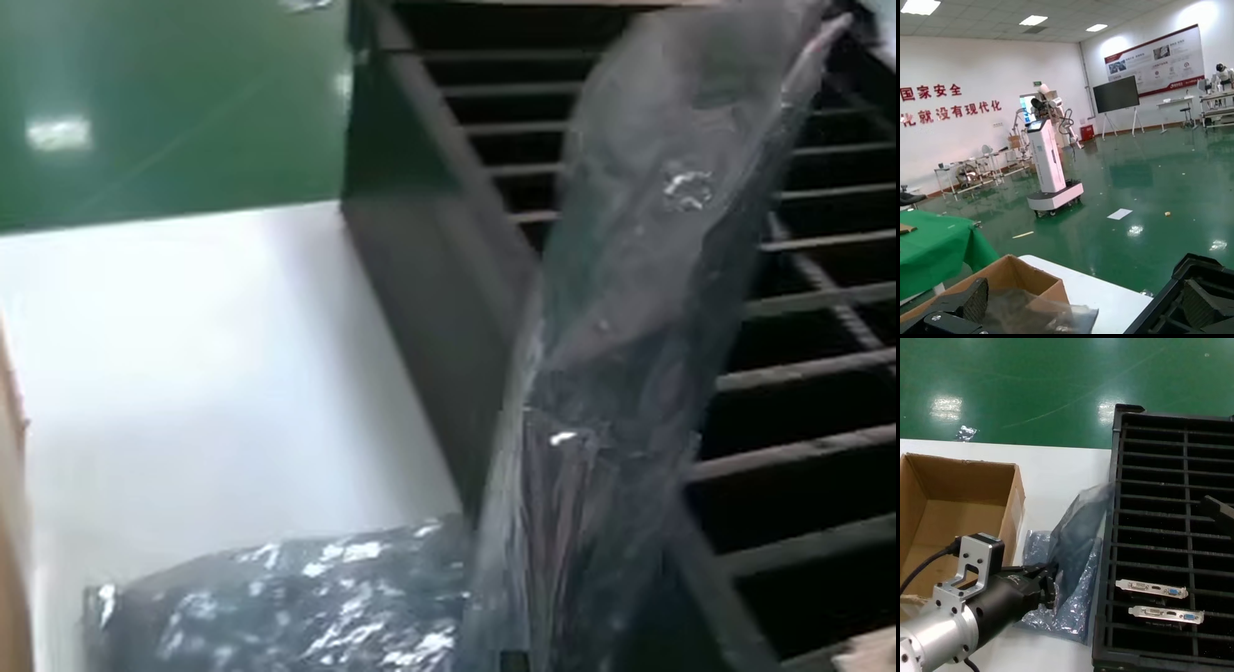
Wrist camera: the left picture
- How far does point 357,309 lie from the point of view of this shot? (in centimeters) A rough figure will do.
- around 57 cm
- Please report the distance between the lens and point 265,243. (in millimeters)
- around 601 mm
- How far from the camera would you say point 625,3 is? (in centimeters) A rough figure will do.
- around 58 cm
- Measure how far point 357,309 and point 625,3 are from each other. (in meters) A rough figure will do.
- around 0.25 m
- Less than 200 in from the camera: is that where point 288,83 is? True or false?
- true
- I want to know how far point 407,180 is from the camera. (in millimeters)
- around 482 mm
